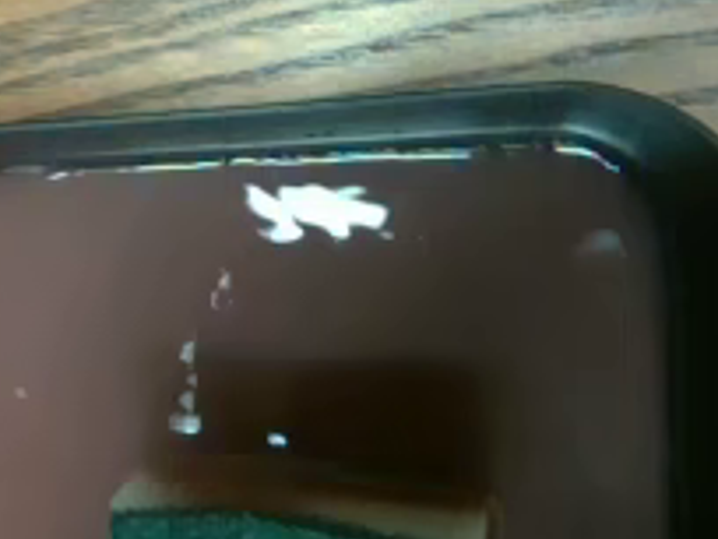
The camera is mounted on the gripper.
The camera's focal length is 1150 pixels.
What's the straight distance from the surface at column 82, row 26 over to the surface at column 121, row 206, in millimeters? I'd say 33 millimetres.
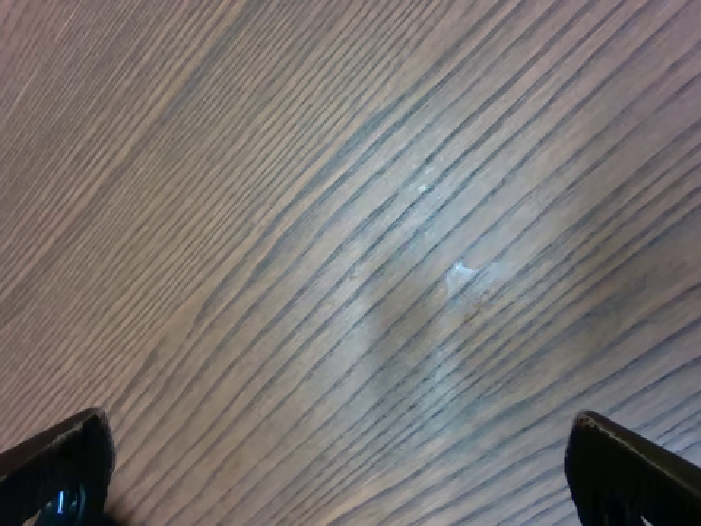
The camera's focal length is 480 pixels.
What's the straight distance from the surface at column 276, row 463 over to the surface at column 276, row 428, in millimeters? I'd say 17 millimetres.
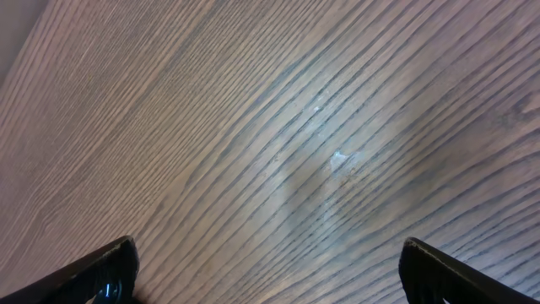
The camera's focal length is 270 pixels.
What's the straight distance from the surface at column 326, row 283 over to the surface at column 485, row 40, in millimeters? I'd say 189 millimetres.
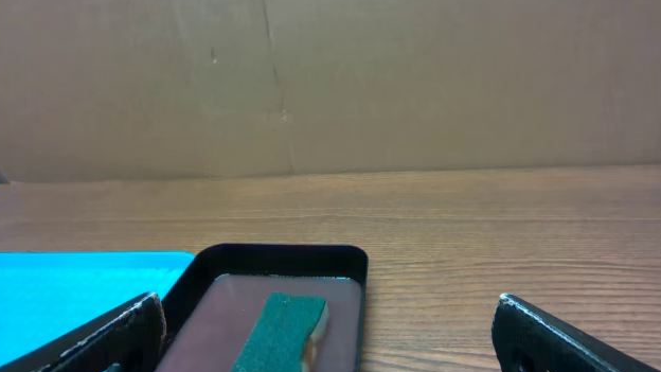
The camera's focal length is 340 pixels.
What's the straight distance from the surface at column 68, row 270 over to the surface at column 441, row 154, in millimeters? I'd say 582 millimetres.
